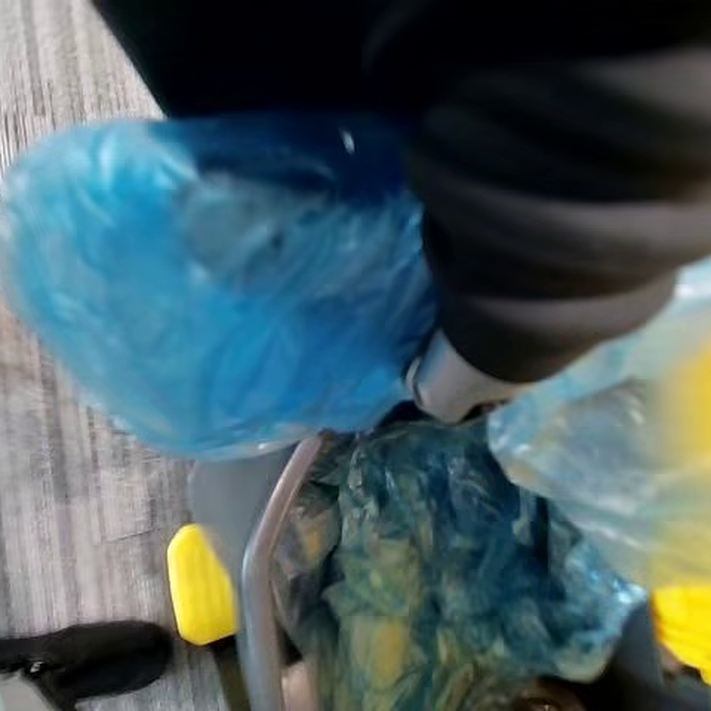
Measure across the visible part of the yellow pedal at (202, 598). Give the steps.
True size ≈ 12.8 cm
Edges: (188, 526), (212, 642)
Size in pixels = √((212 - 188)² + (642 - 526)²) = 118 px
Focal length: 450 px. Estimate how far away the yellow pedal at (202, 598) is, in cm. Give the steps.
Depth = focal length · true size / size in pixels = 450 · 12.8 / 118 = 48.8 cm
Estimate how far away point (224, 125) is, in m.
0.077
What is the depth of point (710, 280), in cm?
14.1
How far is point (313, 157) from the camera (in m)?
0.080
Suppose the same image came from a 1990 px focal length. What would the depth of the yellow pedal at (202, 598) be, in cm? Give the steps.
Depth = focal length · true size / size in pixels = 1990 · 12.8 / 118 = 215.9 cm
